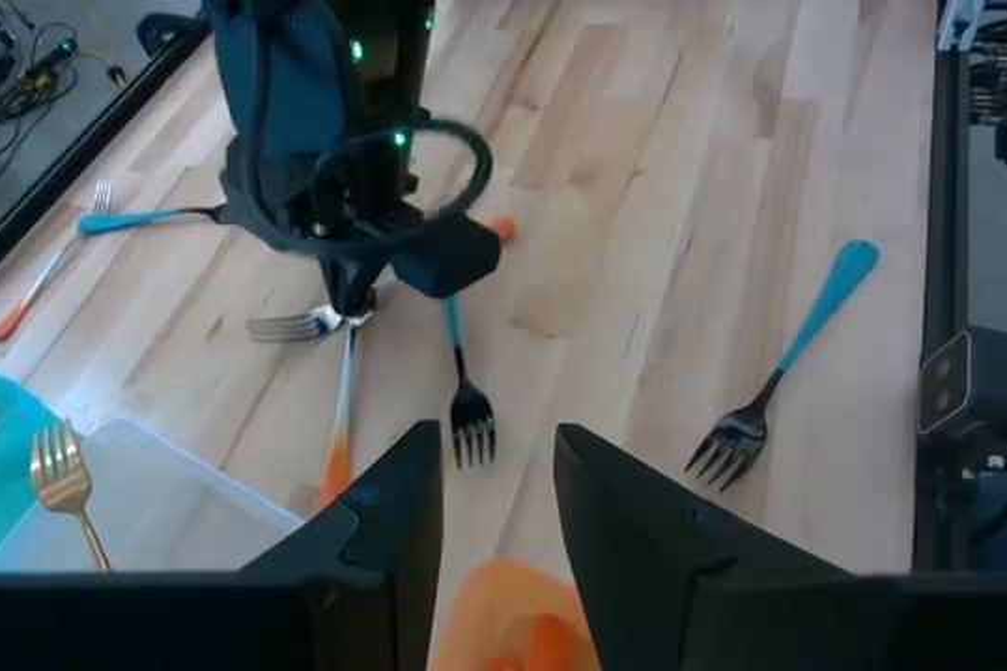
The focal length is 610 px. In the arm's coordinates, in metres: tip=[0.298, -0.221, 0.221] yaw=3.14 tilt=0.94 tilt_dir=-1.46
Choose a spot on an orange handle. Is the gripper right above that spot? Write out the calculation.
Orange handle: at (337, 468)
Where the gripper would land: (540, 630)
Gap right in the image ≈ -0.116 m
Gap up in the image ≈ 0.098 m
Image right, in the arm's axes = (cos(yaw), sin(yaw)) = (cos(3.14), sin(3.14)) = (-1.000, 0.002)
Image up, in the arm's axes = (-sin(yaw), cos(yaw)) = (-0.002, -1.000)
Move = gap right × image right + gap up × image up = -0.116 × (-1.000, 0.002) + 0.098 × (-0.002, -1.000) = (0.116, -0.098) m
Target = tip + move = (0.298, -0.221) + (0.116, -0.098) = (0.414, -0.319) m
Distance to move = √(0.116² + (-0.098)²) = 0.152 m
Lined up (within 0.02 m)? 0.152 ≥ 0.02, so no
